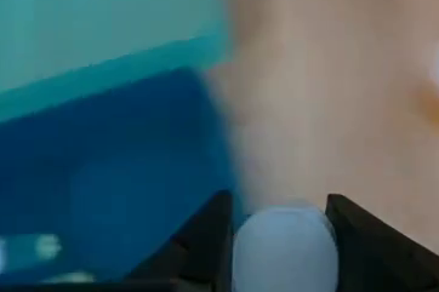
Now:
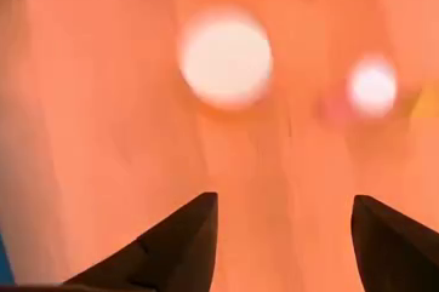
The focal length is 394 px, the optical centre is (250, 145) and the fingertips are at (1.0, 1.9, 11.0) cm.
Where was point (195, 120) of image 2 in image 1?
[432, 126]
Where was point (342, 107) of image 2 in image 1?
out of view
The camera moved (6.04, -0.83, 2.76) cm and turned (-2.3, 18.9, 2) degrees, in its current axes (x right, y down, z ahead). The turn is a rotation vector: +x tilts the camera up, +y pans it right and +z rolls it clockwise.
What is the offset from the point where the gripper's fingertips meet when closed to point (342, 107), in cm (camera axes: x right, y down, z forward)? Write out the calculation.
Match in image 1: out of view, so can't triangulate
Depth ≈ 26.3 cm
Right of the camera = (x - centre x) · depth / focal length = (342 - 250) · 26.3 / 394 = 6.1 cm
Down from the camera = (y - centre y) · depth / focal length = (107 - 145) · 26.3 / 394 = -2.5 cm
Offset = (right, down, depth) - fingertips = (6.1, -2.5, 26.3) - (1.0, 1.9, 11.0) = (5.1, -4.4, 15.3) cm
If I closed now, would that point be between the fingertips? no
